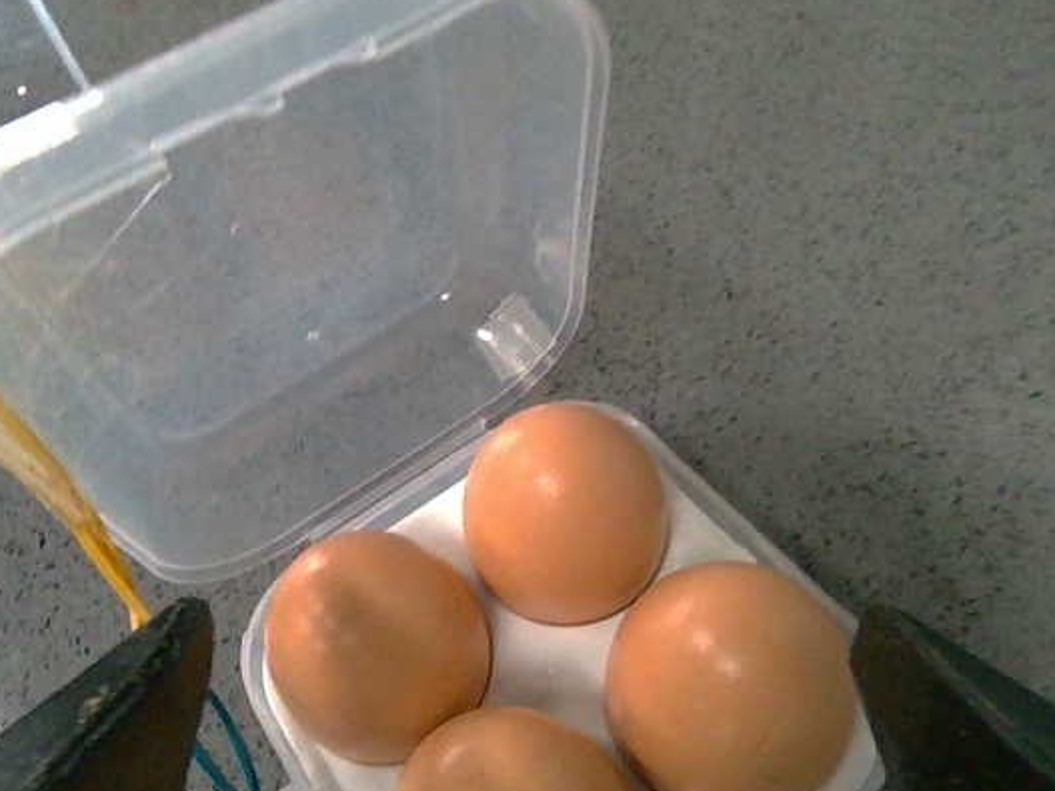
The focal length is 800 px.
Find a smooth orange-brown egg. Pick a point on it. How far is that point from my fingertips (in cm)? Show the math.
Where the fingertips would meet: at (516, 625), depth ≈ 10.0 cm
Smooth orange-brown egg: at (379, 655), depth ≈ 13.9 cm
Ahead = object depth - fingertip depth = 13.9 - 10.0 = 3.9 cm
Right of the fingertips ≈ -2.1 cm
Down from the fingertips ≈ 1.4 cm
Distance = √(ahead² + right² + down²) = √(3.9² + (-2.1)² + 1.4²) = 4.6 cm
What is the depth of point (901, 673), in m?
0.090
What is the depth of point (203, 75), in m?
0.094
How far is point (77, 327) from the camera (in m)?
0.134
